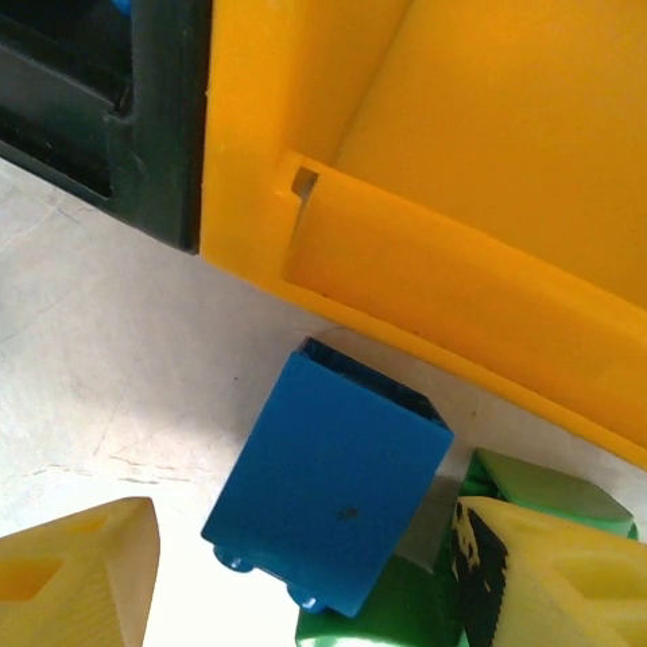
0.06m wide hole, the blue lego at x=325, y=488 pass or not
Yes or no?

Yes

how long the blue lego at x=325, y=488 in real life

0.045m

How far does the orange-yellow container at x=489, y=185 sit from the black container at x=119, y=144?

0.077m

